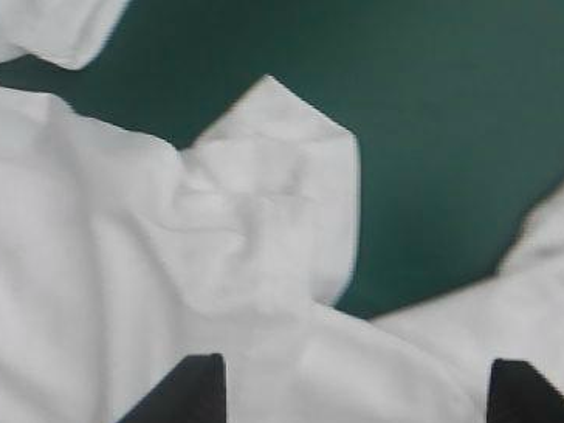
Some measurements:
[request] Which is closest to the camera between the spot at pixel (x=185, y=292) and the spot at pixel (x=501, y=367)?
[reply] spot at pixel (x=501, y=367)
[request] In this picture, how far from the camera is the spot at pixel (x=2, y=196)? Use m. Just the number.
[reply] 0.303
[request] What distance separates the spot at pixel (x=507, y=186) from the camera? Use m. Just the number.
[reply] 0.288
